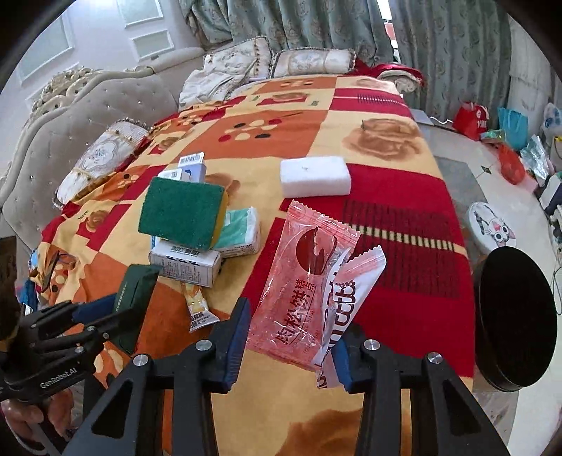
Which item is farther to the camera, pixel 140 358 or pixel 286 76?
pixel 286 76

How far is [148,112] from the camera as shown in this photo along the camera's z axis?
1.037 meters

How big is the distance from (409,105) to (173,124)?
1906mm

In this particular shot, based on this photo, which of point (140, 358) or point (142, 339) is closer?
point (140, 358)

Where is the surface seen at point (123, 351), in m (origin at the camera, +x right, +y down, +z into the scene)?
(-0.137, 0.088, 0.134)

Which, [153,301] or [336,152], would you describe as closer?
[153,301]

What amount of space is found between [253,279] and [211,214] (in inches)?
3.04

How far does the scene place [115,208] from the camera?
39.5cm

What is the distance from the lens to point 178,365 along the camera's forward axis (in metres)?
0.064

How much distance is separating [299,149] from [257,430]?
1.293 feet

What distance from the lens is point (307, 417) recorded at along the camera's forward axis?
0.133 m

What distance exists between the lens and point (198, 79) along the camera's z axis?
4.253 ft

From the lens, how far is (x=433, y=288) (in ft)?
0.566

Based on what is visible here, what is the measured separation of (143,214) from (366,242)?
0.815 feet

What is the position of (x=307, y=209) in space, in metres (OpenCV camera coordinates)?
(0.014, -0.023, 0.124)

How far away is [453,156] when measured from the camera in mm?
1031

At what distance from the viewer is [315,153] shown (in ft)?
1.110

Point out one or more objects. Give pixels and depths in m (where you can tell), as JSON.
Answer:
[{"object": "black round bin", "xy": [513, 316]}, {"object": "mint tissue pack", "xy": [241, 232], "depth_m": 0.227}, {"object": "padded headboard", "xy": [88, 112]}, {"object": "small yellow snack wrapper", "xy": [200, 309], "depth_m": 0.191}, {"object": "clear pink snack wrapper", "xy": [302, 291]}, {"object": "white wrapper", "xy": [346, 302], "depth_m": 0.087}]
